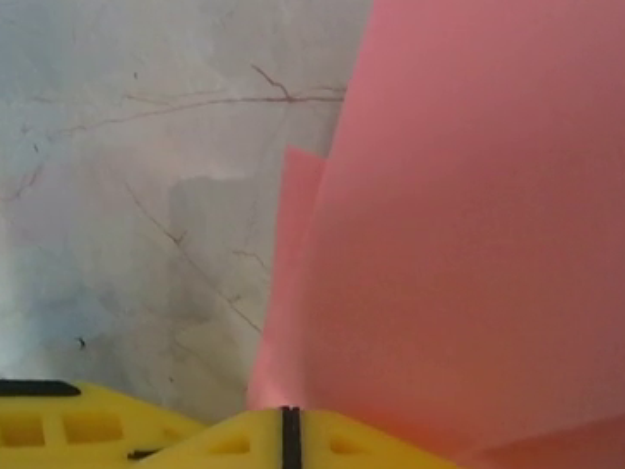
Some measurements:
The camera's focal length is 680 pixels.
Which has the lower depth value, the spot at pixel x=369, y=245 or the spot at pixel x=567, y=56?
spot at pixel x=567, y=56

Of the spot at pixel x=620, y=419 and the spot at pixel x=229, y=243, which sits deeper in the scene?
spot at pixel x=229, y=243

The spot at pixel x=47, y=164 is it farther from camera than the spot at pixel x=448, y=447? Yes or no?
yes

